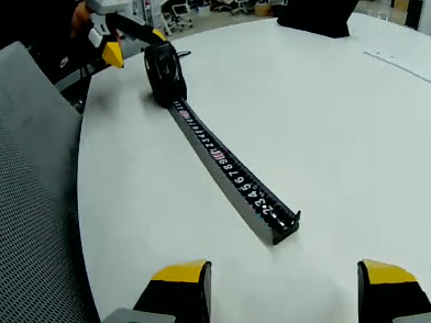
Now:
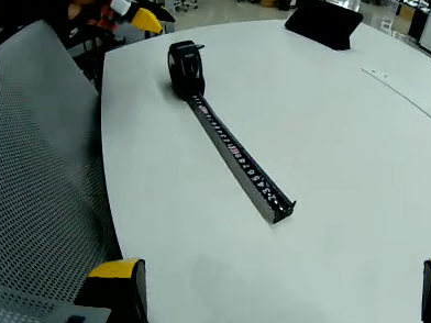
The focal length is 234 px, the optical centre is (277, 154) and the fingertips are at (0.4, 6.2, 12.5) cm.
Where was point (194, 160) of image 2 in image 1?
[173, 174]
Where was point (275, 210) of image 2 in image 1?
[273, 227]
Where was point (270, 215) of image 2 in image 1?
[267, 234]
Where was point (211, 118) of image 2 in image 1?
[193, 122]
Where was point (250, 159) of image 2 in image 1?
[238, 164]
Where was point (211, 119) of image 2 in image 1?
[193, 123]
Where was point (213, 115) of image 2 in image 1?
[196, 119]
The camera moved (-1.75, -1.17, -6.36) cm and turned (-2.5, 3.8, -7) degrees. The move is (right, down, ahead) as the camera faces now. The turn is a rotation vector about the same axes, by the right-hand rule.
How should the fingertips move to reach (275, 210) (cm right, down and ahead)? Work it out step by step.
Match in image 1: (273, 227)
Lens distortion: small
With the camera's turn undone = (273, 227) rotated by (2.5, -3.8, 7) degrees = (249, 214)
Parallax in x = 249 - 275 = -26 px
Pixels from centre = 249 - 277 = -28 px
Depth = (focal length * move right - pixels from centre * move ahead) / parallax = (234 * (-1.75) - (-28) * (-6.36)) / (-26) = (-409.5 - 178.08) / (-26) = -587.58 / (-26) = 22.6 cm
Right of the camera = (x - centre x) * depth / focal length = (275 - 277) * 22.6 / 234 = -0.2 cm
Down from the camera = (y - centre y) * depth / focal length = (210 - 154) * 22.6 / 234 = 5.4 cm
Offset = (right, down, depth) - fingertips = (-0.2, 5.4, 22.6) - (0.4, 6.2, 12.5) = (-0.6, -0.8, 10.1) cm
Would the fingertips close on that exact spot? no
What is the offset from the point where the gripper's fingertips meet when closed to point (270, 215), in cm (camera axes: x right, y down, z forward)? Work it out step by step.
Match in image 1: (267, 234)
Lens distortion: small
With the camera's turn undone = (267, 234) rotated by (2.5, -3.8, 7) degrees = (243, 221)
Parallax in x = 243 - 270 = -27 px
Pixels from centre = 243 - 277 = -34 px
Depth = (focal length * move right - pixels from centre * move ahead) / parallax = (234 * (-1.75) - (-34) * (-6.36)) / (-27) = (-409.5 - 216.24) / (-27) = -625.74 / (-27) = 23.2 cm
Right of the camera: about -0.7 cm
Down from the camera: about 6.2 cm
Offset = (right, down, depth) - fingertips = (-0.7, 6.2, 23.2) - (0.4, 6.2, 12.5) = (-1.1, 0.0, 10.7) cm
Would the fingertips close on that exact spot? no
